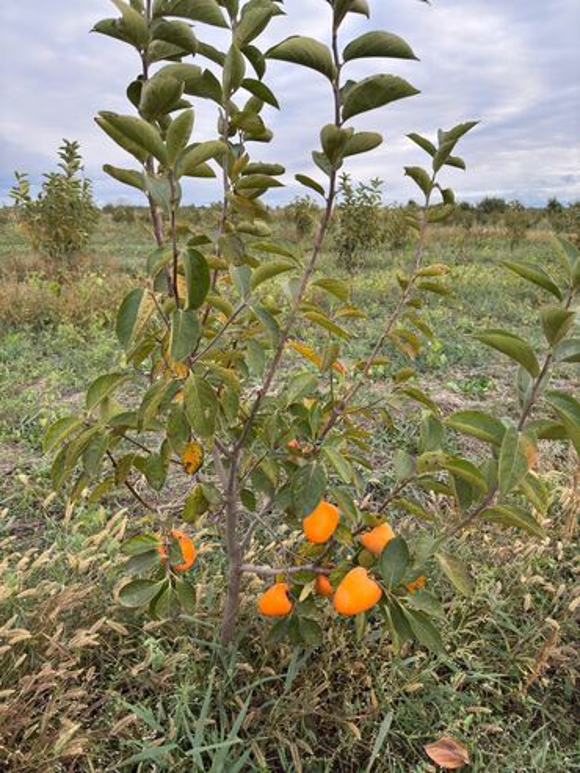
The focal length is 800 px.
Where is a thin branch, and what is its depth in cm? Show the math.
Position in the image: (384, 331)
Edges: (322, 441), (431, 181)
Span in pixels = sqrt((431 - 322)**2 + (441 - 181)**2) = 282 px
Physical span ~ 51.5 cm
Distance from the camera = focal length * physical span / span in pixels = 800 * 51.5 / 282 = 146.1 cm
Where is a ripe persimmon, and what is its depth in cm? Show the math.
Position in the image: (356, 593)
Edges: (339, 612), (370, 577)
Span in pixels = sqrt((370 - 339)**2 + (612 - 577)**2) = 47 px
Physical span ~ 7.4 cm
Distance from the camera = focal length * physical span / span in pixels = 800 * 7.4 / 47 = 126.0 cm
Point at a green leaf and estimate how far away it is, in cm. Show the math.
Position in the image: (375, 94)
Edges: (342, 108), (409, 83)
Span in pixels = sqrt((409 - 342)**2 + (108 - 83)**2) = 72 px
Physical span ~ 9.9 cm
Distance from the camera = focal length * physical span / span in pixels = 800 * 9.9 / 72 = 110.0 cm
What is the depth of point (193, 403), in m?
1.19
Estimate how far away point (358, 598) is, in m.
1.26
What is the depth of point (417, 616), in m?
1.29
